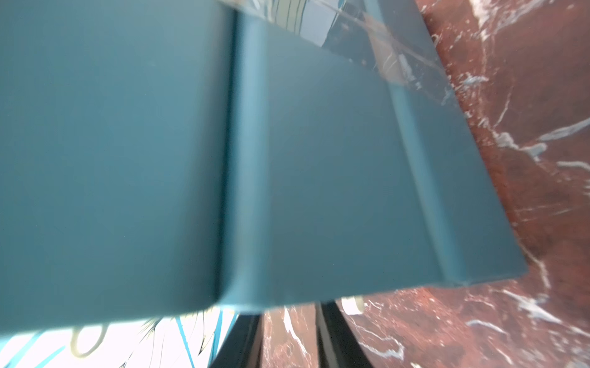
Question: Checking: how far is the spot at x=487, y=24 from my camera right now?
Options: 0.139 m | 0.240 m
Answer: 0.139 m

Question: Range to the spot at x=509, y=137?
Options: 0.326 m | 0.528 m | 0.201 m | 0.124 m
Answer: 0.124 m

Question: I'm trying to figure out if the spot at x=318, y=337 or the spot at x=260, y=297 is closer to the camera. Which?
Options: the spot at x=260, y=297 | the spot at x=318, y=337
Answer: the spot at x=260, y=297

